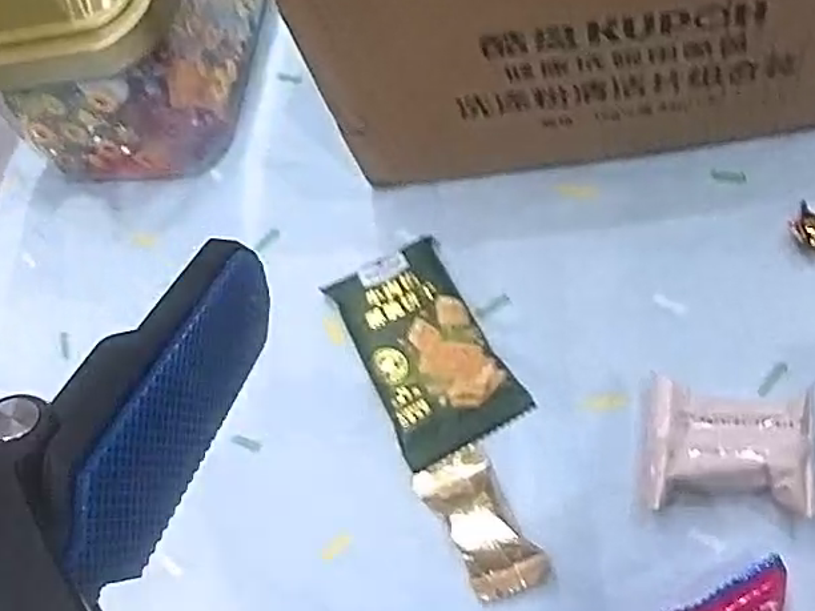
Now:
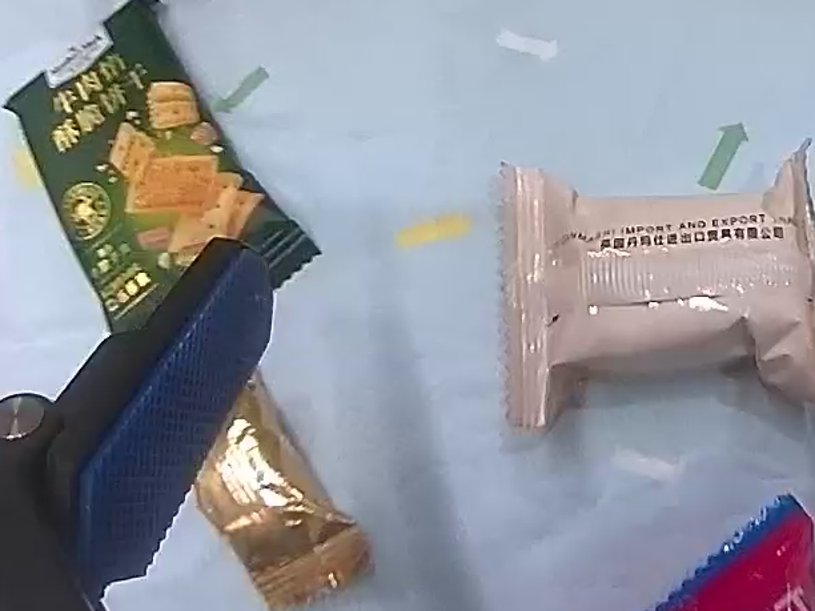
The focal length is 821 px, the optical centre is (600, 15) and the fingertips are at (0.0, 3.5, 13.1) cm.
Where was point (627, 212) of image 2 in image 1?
[716, 404]
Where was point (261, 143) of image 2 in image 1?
[504, 339]
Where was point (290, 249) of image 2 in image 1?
[521, 404]
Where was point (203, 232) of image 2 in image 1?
[470, 388]
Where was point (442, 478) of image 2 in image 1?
[593, 535]
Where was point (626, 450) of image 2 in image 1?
[695, 530]
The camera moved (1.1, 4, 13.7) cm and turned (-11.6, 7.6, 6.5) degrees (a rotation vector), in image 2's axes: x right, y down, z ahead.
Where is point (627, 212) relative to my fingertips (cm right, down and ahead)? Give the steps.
Same point in image 1: (716, 404)
Lens distortion: too large to triangulate
Estimated depth ≈ 14.4 cm
Right of the camera = (x - centre x) · depth / focal length = (627 - 600) · 14.4 / 821 = 0.5 cm
Down from the camera = (y - centre y) · depth / focal length = (212 - 15) · 14.4 / 821 = 3.5 cm
From the fingertips = (right, down, depth) - fingertips = (0.5, 3.5, 14.4) - (0.0, 3.5, 13.1) = (0.5, 0.0, 1.3) cm
Between the fingers? maybe
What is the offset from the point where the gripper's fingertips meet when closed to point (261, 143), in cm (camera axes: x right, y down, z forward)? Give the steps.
Same point in image 1: (504, 339)
Lens distortion: too large to triangulate
Estimated depth ≈ 17.6 cm
Right of the camera ≈ -7.8 cm
Down from the camera ≈ 2.9 cm
From the fingertips = (right, down, depth) - fingertips = (-7.8, 2.9, 17.6) - (0.0, 3.5, 13.1) = (-7.8, -0.6, 4.5) cm
Between the fingers? no
